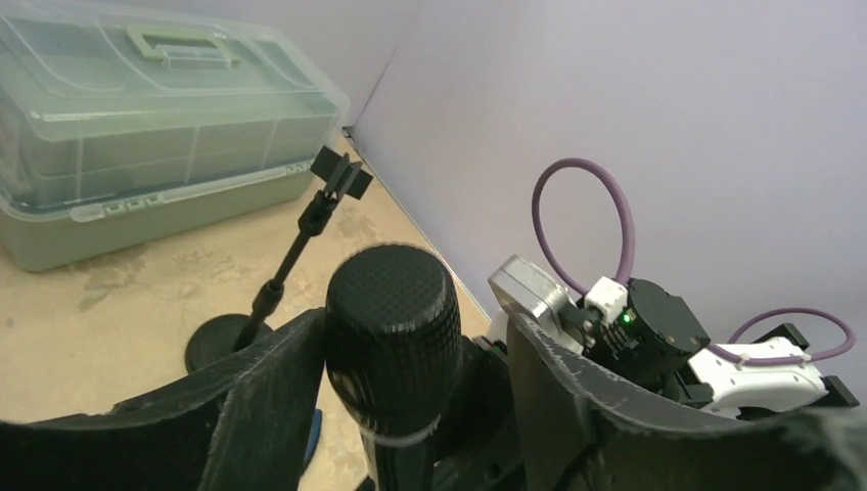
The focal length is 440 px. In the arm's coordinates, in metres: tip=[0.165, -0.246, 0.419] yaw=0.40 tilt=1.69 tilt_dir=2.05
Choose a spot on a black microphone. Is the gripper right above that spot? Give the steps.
Black microphone: pixel (393, 316)
Spot straight below the gripper: below the image
Error right in the image ~ -0.019 m
Error up in the image ~ -0.024 m (measured parallel to the ground, though from here the point appears above the landing spot)
Image right, in the arm's axes = (cos(yaw), sin(yaw)) = (cos(0.40), sin(0.40)) = (0.921, 0.389)
Image up, in the arm's axes = (-sin(yaw), cos(yaw)) = (-0.389, 0.921)
Move = error right * image right + error up * image up = -0.019 * (0.921, 0.389) + (-0.024) * (-0.389, 0.921) = (-0.008, -0.029) m
Target = tip + move = (0.165, -0.246) + (-0.008, -0.029) = (0.157, -0.275) m
Distance to move = sqrt((-0.008)**2 + (-0.029)**2) = 0.030 m
Lined up (within 0.02 m)? 0.030 >= 0.02, so no
